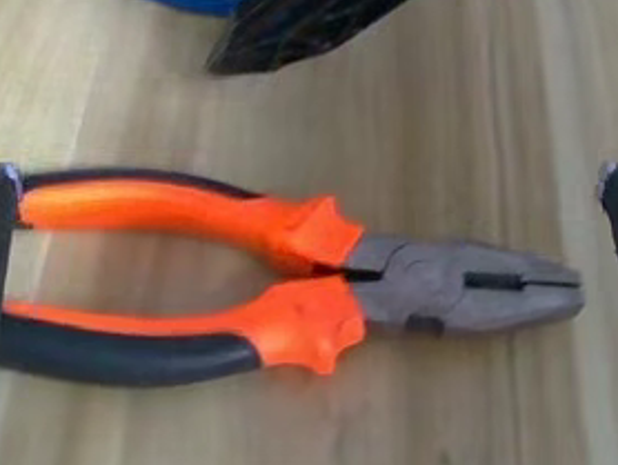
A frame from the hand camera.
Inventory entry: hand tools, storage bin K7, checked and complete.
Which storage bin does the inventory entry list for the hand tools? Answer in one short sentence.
The hand tools are listed in storage bin K7.
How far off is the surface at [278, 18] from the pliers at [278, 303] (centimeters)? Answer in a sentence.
That's roughly 8.2 cm.
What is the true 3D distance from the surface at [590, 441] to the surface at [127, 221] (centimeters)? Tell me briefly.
Around 12.2 cm.
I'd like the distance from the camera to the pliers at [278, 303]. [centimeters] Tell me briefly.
Somewhere near 20.4 cm.
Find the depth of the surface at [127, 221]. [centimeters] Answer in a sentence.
Its depth is about 22.6 cm.
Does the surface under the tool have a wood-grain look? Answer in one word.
Yes
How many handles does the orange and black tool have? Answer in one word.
Two
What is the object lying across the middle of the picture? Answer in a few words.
A pair of pliers
